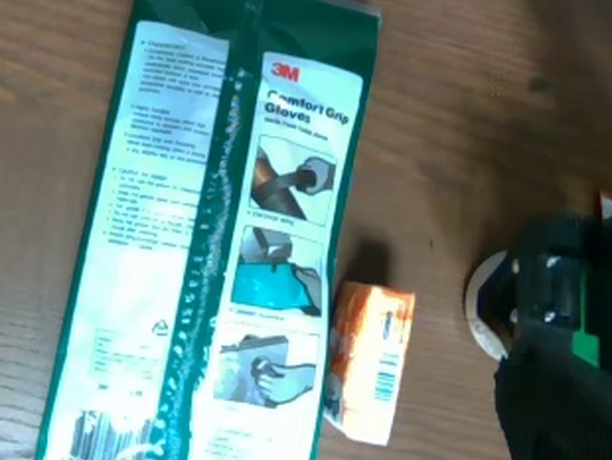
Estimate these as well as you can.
Would the small orange box at pixel (372, 308) go between two walls 6 cm apart?
Yes.
How long is the small orange box at pixel (372, 308) in actual size (centimeters)? Leave out the unit.
7.5
How far would I have to move to get from the green glove package at pixel (184, 405) to the small orange box at pixel (372, 308) in a straight line (centimeters)? Leave out the unit.
10.4
